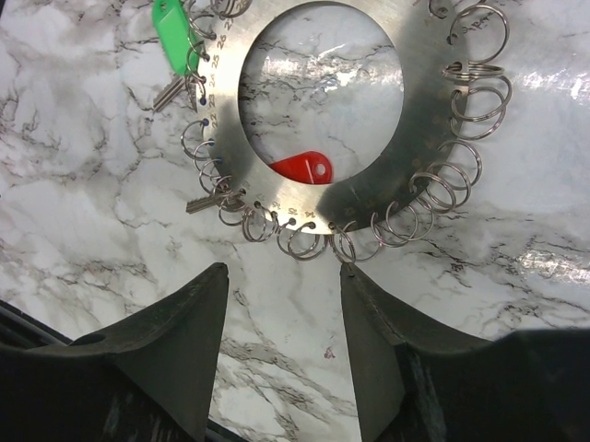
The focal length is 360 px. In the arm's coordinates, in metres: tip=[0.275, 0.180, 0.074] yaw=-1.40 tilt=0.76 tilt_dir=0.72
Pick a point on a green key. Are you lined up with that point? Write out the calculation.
Green key: pixel (169, 17)
Spot straight below the gripper: (334, 235)
Gap right in the picture ≈ -0.100 m
Gap up in the picture ≈ 0.122 m
Picture right, in the arm's axes = (cos(yaw), sin(yaw)) = (cos(-1.40), sin(-1.40)) = (0.170, -0.985)
Picture up, in the arm's axes = (-sin(yaw), cos(yaw)) = (0.985, 0.170)
Move = gap right × picture right + gap up × picture up = -0.100 × (0.170, -0.985) + 0.122 × (0.985, 0.170) = (0.103, 0.119) m
Target = tip + move = (0.275, 0.180) + (0.103, 0.119) = (0.378, 0.299) m
Length of the move = √(0.103² + 0.119²) = 0.157 m
Lined up (within 0.02 m)? 0.157 ≥ 0.02, so no
